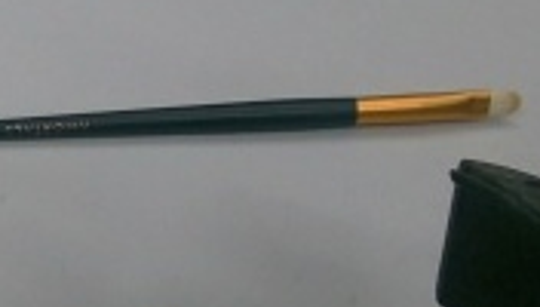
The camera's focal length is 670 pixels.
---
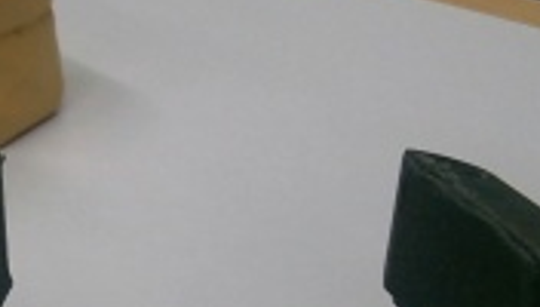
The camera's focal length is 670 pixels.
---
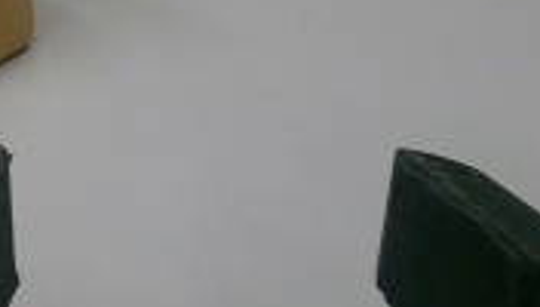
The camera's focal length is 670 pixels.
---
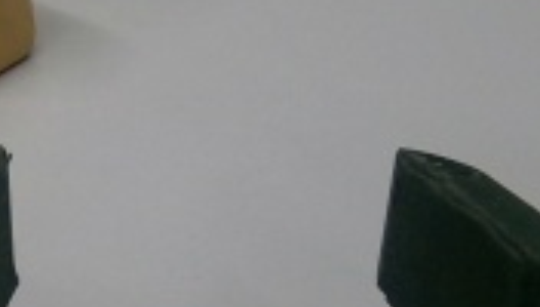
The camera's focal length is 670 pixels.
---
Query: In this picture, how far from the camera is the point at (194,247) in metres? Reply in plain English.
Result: Roughly 0.222 metres from the viewpoint.
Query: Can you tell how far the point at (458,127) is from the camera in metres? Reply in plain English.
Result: I'd say 0.283 metres.
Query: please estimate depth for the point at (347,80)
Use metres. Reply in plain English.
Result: 0.308 metres from the camera.
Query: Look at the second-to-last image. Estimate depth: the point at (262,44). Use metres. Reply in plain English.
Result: Somewhere near 0.331 metres.
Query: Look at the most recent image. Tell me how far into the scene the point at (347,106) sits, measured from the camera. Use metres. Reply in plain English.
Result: It's roughly 0.292 metres from the lens.
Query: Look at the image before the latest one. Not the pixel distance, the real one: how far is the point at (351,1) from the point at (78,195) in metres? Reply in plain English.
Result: Close to 0.199 metres.
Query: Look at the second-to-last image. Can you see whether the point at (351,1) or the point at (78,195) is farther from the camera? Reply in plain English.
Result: The more distant is the point at (351,1).
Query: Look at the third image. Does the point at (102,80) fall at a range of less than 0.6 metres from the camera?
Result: yes
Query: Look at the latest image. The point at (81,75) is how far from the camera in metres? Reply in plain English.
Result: I'd estimate 0.305 metres.
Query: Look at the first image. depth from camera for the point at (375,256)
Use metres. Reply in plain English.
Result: Close to 0.167 metres.
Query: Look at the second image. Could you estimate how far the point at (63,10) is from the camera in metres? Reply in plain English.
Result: Approximately 0.425 metres.
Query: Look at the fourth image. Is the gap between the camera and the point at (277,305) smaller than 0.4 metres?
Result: yes
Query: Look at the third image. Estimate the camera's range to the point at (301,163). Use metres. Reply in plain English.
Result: The camera is 0.260 metres from the point at (301,163).
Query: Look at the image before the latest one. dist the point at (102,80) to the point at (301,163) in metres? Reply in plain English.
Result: 0.101 metres
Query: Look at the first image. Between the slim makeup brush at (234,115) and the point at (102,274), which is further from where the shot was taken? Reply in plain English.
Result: The slim makeup brush at (234,115), by depth.
